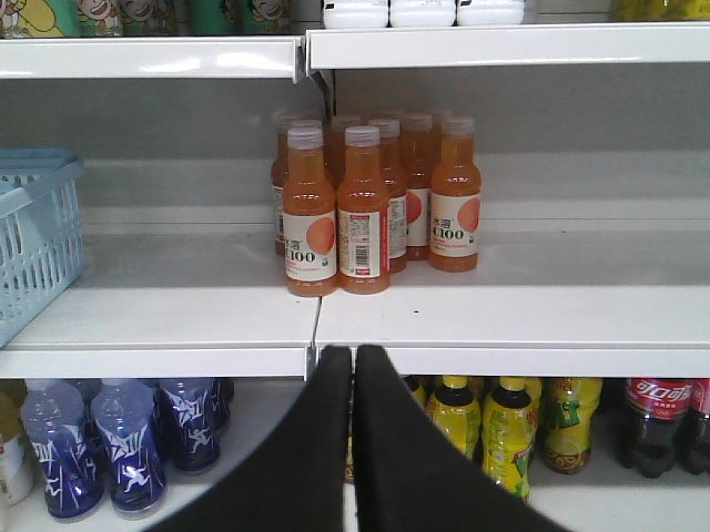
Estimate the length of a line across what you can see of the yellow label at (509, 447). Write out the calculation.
Physical size ≈ 5.5 cm
Edges: (484, 446), (531, 449)
Size in pixels = sqrt((531 - 484)^2 + (449 - 446)^2) = 47 px
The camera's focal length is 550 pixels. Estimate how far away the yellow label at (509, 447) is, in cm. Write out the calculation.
Depth = focal length * physical size / size in pixels = 550 * 5.5 / 47 = 64.4 cm
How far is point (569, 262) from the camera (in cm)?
75.0
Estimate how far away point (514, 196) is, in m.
0.857
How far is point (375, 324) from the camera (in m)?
0.602
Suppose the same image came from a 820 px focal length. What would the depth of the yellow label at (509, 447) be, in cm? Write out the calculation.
Depth = focal length * physical size / size in pixels = 820 * 5.5 / 47 = 96.0 cm
